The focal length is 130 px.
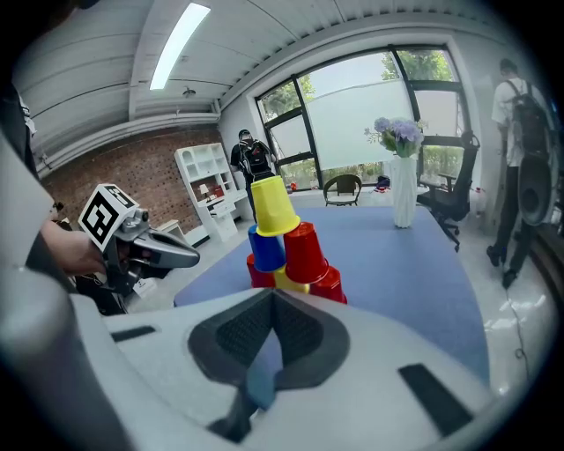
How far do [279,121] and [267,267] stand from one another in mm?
2883

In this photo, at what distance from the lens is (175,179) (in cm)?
216.7

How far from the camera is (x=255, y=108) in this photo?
2.193 meters

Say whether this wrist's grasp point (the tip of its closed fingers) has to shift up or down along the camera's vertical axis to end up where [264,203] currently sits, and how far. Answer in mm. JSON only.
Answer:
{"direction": "up", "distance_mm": 83}

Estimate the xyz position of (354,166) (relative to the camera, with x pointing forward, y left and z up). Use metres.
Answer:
(1.953, -1.369, 1.000)

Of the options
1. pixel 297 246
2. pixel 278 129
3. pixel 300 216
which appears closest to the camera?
pixel 297 246

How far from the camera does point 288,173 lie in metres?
2.742

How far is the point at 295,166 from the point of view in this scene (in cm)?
257.0

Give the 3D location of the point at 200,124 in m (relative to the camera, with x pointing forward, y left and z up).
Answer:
(2.358, 1.661, 2.268)

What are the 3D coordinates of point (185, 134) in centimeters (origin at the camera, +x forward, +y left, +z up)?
(215.8, 185.1, 189.6)

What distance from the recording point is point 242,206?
3144 mm

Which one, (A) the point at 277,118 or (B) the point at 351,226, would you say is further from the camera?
(A) the point at 277,118

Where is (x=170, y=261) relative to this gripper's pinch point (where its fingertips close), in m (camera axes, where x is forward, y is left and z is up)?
(0.053, 0.142, 0.001)

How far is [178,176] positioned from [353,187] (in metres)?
3.079

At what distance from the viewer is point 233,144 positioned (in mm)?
2723

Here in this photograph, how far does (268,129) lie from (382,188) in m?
2.373

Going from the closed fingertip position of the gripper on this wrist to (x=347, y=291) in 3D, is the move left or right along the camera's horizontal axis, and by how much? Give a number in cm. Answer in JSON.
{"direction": "right", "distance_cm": 15.5}

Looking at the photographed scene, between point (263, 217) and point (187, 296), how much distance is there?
35.6 cm

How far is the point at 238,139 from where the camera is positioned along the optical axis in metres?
2.607

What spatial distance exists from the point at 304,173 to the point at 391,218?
2.384m

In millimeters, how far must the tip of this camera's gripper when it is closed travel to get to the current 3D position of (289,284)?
141

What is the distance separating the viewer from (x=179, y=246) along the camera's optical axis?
202 millimetres

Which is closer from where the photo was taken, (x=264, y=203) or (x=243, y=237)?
(x=264, y=203)

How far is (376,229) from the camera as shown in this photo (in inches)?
14.58

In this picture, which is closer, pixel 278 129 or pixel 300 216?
pixel 300 216

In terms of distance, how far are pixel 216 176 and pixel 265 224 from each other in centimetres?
301.4

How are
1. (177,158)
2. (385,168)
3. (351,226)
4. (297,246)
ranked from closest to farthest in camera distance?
(297,246), (351,226), (385,168), (177,158)
